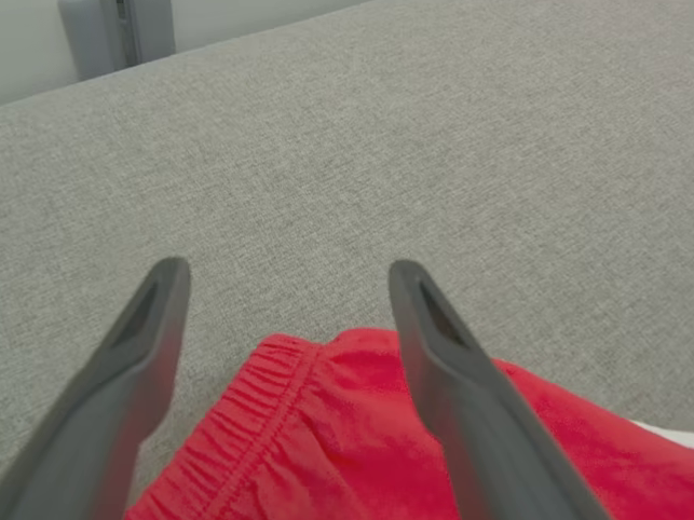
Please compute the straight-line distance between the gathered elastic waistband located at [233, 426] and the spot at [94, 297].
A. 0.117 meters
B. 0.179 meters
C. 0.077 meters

C. 0.077 meters

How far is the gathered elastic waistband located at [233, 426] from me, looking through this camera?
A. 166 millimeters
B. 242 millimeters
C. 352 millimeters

A. 166 millimeters

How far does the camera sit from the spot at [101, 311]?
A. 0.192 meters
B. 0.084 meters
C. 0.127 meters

A. 0.192 meters

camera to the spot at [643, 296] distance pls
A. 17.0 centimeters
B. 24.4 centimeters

B. 24.4 centimeters

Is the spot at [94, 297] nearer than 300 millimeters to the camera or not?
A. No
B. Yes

B. Yes

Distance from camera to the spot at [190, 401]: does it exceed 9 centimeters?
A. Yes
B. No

A. Yes

